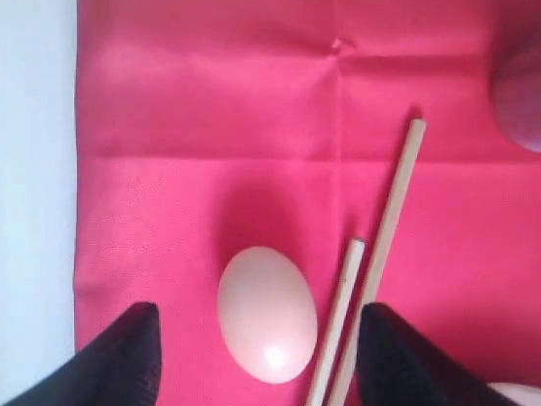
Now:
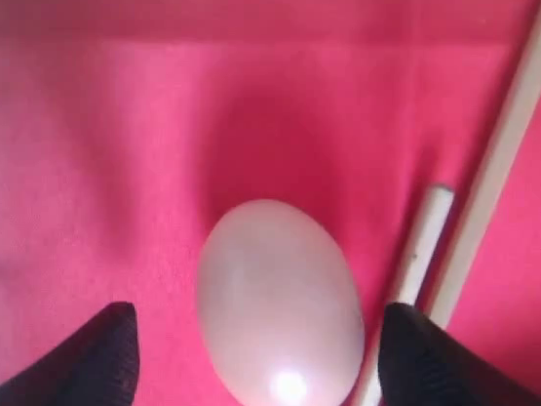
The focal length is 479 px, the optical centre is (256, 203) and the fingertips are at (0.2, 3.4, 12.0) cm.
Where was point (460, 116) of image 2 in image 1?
[366, 200]
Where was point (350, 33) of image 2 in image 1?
[303, 155]
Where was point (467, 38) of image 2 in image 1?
[367, 158]
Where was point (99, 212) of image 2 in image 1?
[158, 254]
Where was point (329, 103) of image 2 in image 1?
[293, 192]
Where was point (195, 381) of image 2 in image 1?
[215, 357]
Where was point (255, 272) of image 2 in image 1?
[255, 289]
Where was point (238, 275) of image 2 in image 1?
[244, 291]
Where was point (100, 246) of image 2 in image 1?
[158, 276]
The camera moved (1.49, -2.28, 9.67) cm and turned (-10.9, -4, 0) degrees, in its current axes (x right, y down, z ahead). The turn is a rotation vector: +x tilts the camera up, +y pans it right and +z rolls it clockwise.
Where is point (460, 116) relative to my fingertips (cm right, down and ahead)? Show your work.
In image 1: (366, 200)
Lens distortion: small
Without the rotation = (366, 200) rotated by (10.9, 4, 0) degrees = (405, 107)
Disparity in x = 405 − 460 = -55 px
Pixels from centre = 405 − 256 = 149 px
Depth = (focal length × move right − pixels from centre × move ahead) ÷ disparity = (479 × 1.49 − 149 × 9.67) ÷ (-55) = (713.71 − 1440.83) ÷ (-55) = -727.12 ÷ (-55) = 13.2 cm
Right of the camera = (x − centre x) × depth ÷ focal length = (460 − 256) × 13.2 ÷ 479 = 5.6 cm
Down from the camera = (y − centre y) × depth ÷ focal length = (116 − 203) × 13.2 ÷ 479 = -2.4 cm
Offset = (right, down, depth) − fingertips = (5.6, -2.4, 13.2) − (0.2, 3.4, 12.0) = (5.4, -5.8, 1.2) cm
Between the fingers? no
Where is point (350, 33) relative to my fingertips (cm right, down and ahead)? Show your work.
In image 1: (303, 155)
Lens distortion: small, but the parallax is too slight for a reliable depth
Depth ≈ 13.1 cm
Right of the camera = (x − centre x) × depth ÷ focal length = (350 − 256) × 13.1 ÷ 479 = 2.6 cm
Down from the camera = (y − centre y) × depth ÷ focal length = (33 − 203) × 13.1 ÷ 479 = -4.6 cm
Offset = (right, down, depth) − fingertips = (2.6, -4.6, 13.1) − (0.2, 3.4, 12.0) = (2.4, -8.0, 1.1) cm
Between the fingers? no
